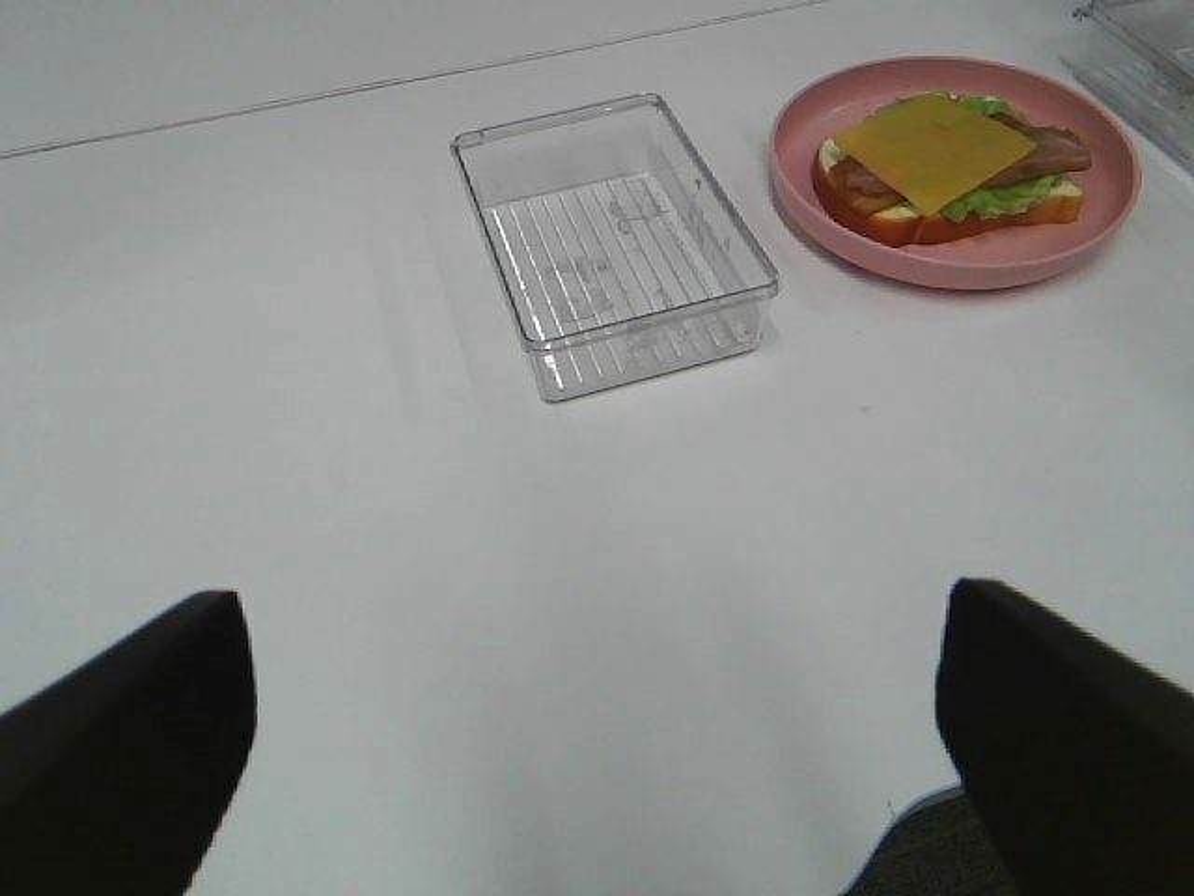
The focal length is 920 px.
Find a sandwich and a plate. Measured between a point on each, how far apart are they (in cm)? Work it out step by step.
Sandwich: pixel (943, 167), depth ≈ 53.4 cm
Plate: pixel (1013, 256), depth ≈ 52.2 cm
Gap in the image plane ≈ 6.4 cm
Depth gap = 53.4 − 52.2 = 1.2 cm
Straight-line distance = √(gap in the image plane² + depth gap²) = √(6.4² + 1.2²) = 6.5 cm
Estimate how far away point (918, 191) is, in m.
0.52
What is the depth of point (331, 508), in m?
0.44
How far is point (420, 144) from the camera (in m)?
0.63
